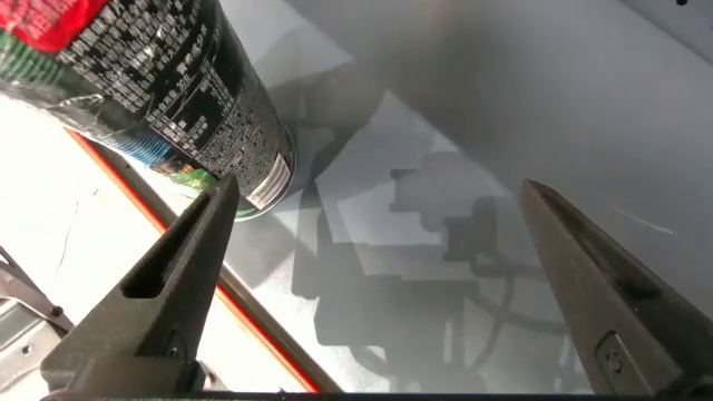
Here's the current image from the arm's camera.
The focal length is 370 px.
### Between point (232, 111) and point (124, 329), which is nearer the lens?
Point (124, 329).

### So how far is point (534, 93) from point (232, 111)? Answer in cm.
19.7 cm.

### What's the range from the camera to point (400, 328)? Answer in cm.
19.8 cm.

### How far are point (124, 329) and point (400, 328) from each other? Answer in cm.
15.4 cm.

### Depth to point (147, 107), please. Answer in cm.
9.1 cm.

